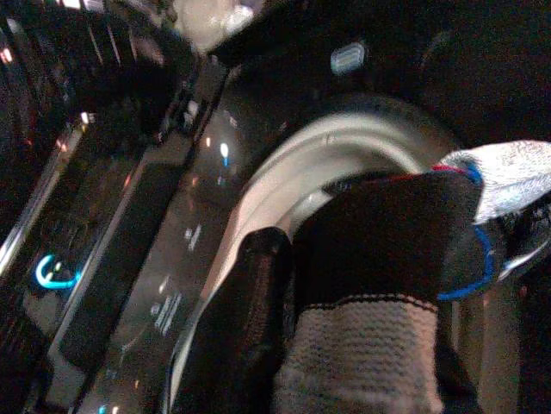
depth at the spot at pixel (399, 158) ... 0.395 m
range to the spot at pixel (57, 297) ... 0.405 m
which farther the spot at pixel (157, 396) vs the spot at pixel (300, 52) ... the spot at pixel (157, 396)
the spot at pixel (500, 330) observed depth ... 0.231 m
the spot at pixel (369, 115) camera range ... 0.369 m
